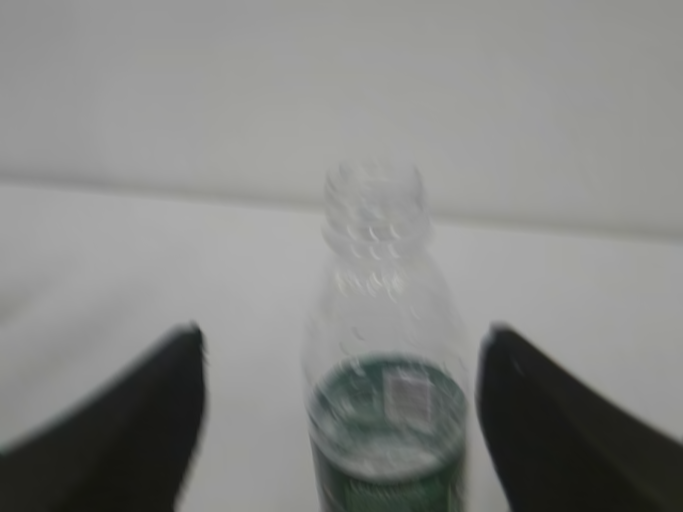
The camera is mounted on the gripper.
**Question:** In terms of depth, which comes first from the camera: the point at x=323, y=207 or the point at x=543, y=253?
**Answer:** the point at x=543, y=253

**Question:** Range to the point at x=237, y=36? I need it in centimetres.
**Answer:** 47.6 cm

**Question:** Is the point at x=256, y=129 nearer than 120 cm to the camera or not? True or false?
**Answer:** true

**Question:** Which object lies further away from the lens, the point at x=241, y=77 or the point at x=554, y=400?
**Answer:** the point at x=241, y=77

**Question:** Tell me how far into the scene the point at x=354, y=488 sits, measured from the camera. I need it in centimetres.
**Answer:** 17.2 cm

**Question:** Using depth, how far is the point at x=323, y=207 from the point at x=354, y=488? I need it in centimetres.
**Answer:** 38.5 cm

